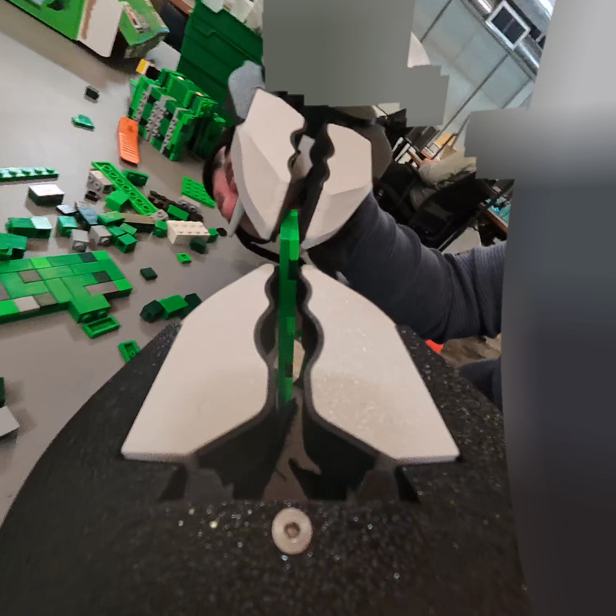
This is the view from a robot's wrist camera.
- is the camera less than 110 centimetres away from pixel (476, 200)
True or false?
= false
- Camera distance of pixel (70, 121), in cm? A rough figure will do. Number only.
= 28
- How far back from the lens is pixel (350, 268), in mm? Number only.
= 339
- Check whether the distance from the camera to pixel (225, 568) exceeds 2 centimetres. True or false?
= true
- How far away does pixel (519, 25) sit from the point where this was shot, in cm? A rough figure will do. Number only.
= 485
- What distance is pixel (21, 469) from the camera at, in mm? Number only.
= 119
